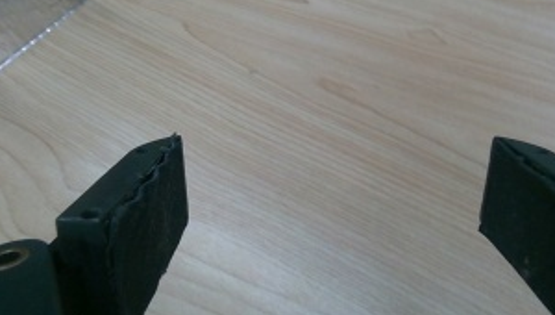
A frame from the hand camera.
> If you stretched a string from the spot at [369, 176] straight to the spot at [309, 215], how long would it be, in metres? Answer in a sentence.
As the crow flies, the spot at [369, 176] to the spot at [309, 215] is 0.032m.
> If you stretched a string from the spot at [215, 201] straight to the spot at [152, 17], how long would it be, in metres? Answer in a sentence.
As the crow flies, the spot at [215, 201] to the spot at [152, 17] is 0.133m.
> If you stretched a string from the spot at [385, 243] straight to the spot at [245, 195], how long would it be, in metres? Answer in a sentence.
As the crow flies, the spot at [385, 243] to the spot at [245, 195] is 0.062m.
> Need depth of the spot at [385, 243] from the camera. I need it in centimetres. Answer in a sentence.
The estimated depth of the spot at [385, 243] from the camera is 16.2cm.
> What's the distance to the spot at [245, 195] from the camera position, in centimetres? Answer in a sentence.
The z-distance from the camera to the spot at [245, 195] is 17.8cm.
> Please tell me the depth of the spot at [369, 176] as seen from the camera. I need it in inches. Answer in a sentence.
The spot at [369, 176] appears at a camera distance of 7.0in.
